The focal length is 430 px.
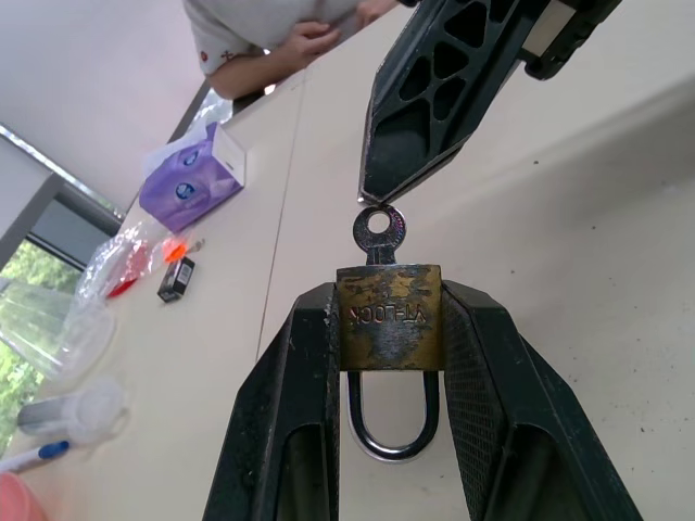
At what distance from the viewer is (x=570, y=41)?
11.2 cm

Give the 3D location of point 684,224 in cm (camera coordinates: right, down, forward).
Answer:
(16.2, -1.8, 20.4)

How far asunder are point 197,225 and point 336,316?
0.49 meters

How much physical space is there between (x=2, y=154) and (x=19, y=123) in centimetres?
8.1

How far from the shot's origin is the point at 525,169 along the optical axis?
0.928 feet

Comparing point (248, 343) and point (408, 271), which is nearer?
point (408, 271)

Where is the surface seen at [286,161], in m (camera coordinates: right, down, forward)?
(-0.072, -0.119, 0.505)

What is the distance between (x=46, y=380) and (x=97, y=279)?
6.29 inches

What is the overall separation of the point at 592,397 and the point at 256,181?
429 mm

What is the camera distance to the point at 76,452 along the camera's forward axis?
0.39m

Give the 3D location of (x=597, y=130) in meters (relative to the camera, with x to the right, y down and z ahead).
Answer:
(0.158, -0.083, 0.267)

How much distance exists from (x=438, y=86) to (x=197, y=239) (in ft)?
1.52

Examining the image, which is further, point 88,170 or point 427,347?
point 88,170

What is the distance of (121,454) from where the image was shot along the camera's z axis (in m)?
0.35

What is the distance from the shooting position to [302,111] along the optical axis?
1.877 feet

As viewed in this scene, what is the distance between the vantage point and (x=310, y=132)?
51.5 centimetres

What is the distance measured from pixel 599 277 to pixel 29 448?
530 mm

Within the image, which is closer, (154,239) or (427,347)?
(427,347)

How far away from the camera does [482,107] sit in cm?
10.4

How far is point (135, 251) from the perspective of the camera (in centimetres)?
58.3

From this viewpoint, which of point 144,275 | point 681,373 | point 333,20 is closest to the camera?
point 681,373

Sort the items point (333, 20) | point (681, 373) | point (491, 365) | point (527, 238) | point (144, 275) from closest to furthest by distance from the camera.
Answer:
point (491, 365), point (681, 373), point (527, 238), point (144, 275), point (333, 20)

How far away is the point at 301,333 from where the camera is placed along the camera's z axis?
73 millimetres
